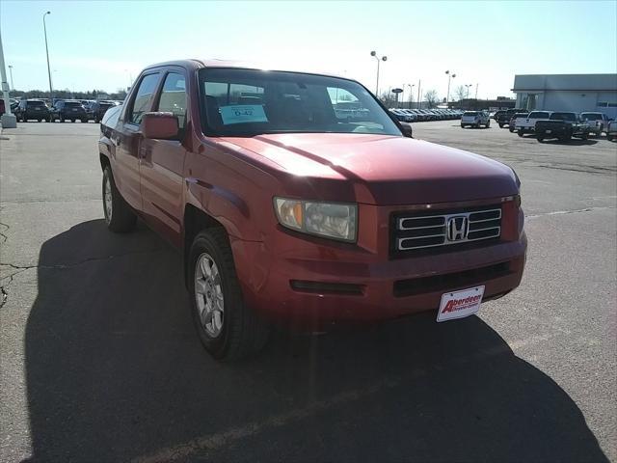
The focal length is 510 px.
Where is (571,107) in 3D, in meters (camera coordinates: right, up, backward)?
(35.62, 16.80, -68.94)

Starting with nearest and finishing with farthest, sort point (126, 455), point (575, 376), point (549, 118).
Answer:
point (126, 455) < point (575, 376) < point (549, 118)

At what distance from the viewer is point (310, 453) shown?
8.00 feet

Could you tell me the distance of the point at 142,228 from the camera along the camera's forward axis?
6.49 meters

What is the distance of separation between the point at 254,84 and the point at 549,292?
3.23 metres

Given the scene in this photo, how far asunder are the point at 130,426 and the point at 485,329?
2.60 m

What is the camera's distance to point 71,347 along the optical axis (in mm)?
3383

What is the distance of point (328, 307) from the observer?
254 cm

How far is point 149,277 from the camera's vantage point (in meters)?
4.77

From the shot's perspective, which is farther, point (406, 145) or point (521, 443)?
point (406, 145)

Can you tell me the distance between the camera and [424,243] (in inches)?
106

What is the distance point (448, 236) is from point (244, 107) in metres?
1.84

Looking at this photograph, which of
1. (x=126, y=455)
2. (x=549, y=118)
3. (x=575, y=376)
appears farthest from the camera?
(x=549, y=118)

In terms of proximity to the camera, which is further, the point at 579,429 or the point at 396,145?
the point at 396,145

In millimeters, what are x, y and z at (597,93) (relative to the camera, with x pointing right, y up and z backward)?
(37663, 18046, -66312)

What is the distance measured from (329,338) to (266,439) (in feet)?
3.94

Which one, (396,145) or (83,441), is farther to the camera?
(396,145)

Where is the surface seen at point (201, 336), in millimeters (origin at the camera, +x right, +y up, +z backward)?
(-705, -692, -3365)

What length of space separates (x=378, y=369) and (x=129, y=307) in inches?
81.9

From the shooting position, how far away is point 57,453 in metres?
2.38

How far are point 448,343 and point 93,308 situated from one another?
2745 mm

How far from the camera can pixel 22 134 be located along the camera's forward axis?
23.4 metres

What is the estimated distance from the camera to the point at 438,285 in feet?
8.93
